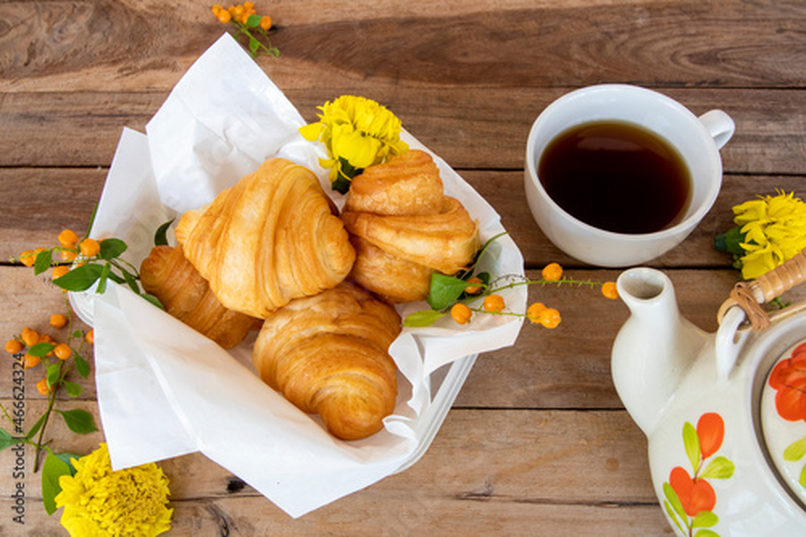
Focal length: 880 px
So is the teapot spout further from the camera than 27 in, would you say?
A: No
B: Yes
A
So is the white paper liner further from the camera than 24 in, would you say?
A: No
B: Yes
A
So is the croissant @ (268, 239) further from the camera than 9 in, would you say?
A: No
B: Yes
B
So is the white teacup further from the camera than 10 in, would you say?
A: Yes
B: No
A
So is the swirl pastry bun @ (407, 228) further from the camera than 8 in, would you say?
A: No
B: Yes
B
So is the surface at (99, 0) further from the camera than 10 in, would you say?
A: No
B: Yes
B
